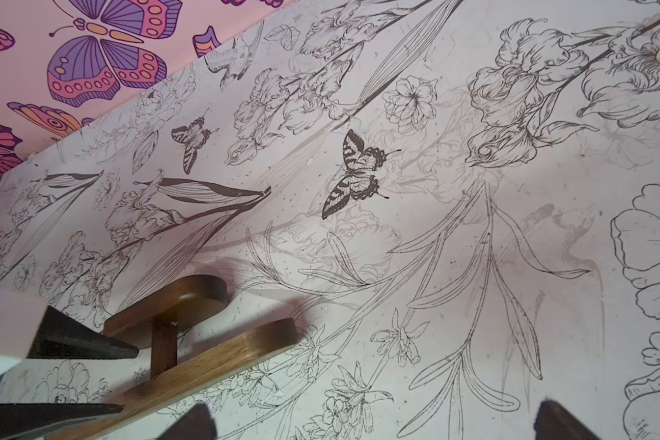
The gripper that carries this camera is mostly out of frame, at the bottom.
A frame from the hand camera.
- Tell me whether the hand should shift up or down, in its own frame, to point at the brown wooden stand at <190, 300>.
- It's down in the gripper's frame.
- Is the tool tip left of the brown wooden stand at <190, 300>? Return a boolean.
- false
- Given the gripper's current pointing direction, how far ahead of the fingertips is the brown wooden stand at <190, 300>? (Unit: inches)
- About 6.6 in along the axis.
